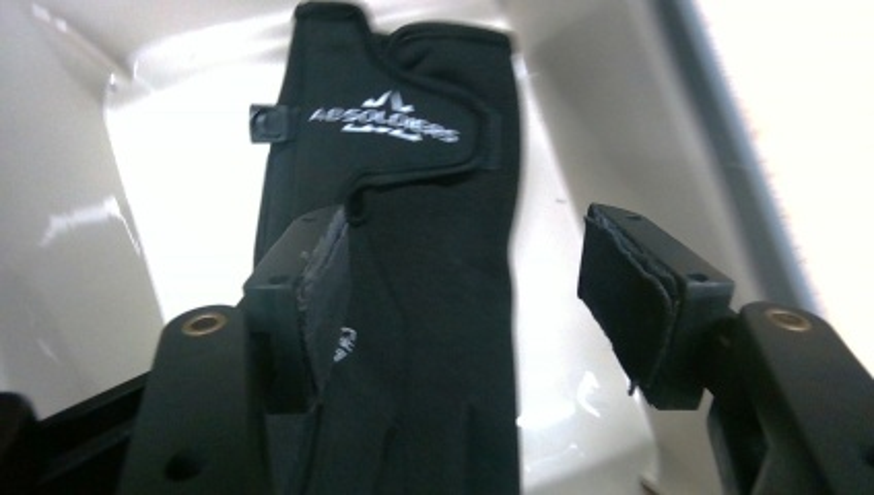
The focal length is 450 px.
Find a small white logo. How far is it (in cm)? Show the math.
Pixel: (384, 116)
Edge pixels: (383, 133), (390, 92)
Apparent span = √((390 - 383)² + (133 - 92)²) = 42 px
Physical span ≈ 1.9 cm
Depth = focal length · physical span / apparent span = 450 · 1.9 / 42 = 20.4 cm
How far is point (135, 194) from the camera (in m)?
0.179
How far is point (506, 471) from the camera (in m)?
0.180
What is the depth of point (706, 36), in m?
0.118
